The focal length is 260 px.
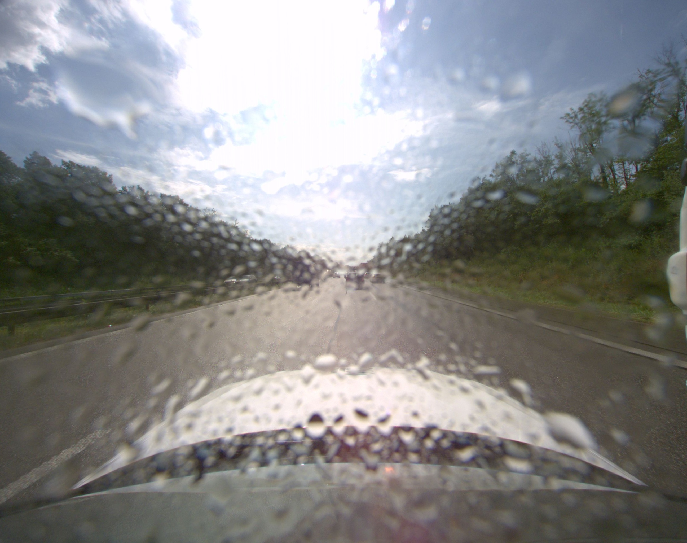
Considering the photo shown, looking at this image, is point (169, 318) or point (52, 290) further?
point (52, 290)

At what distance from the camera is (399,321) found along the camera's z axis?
25.0ft

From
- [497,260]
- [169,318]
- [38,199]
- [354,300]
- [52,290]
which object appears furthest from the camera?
[38,199]

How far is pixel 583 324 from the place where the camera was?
6798 millimetres

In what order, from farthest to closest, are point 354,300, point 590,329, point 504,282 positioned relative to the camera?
point 504,282
point 354,300
point 590,329

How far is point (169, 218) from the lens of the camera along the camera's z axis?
56000mm

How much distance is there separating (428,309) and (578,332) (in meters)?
4.54

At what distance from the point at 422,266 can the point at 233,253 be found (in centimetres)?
5445

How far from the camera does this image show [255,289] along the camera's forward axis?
2051cm

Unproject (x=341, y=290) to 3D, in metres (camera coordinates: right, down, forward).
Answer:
(-0.60, 1.67, 21.53)

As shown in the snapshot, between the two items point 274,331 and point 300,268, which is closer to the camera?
point 274,331

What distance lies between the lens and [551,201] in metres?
19.5

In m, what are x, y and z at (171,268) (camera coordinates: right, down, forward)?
(-36.39, -0.35, 52.80)

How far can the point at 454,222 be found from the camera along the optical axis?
39009 millimetres

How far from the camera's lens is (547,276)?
15.8 meters

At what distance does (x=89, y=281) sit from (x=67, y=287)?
3499mm

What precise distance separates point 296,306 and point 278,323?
367cm

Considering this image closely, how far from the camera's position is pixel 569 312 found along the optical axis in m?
8.91

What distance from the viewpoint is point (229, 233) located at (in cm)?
7229

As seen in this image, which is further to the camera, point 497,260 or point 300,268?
point 497,260

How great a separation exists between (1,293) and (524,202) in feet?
157

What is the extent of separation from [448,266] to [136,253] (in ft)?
169

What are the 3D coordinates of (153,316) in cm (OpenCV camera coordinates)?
(-713, 167, 942)
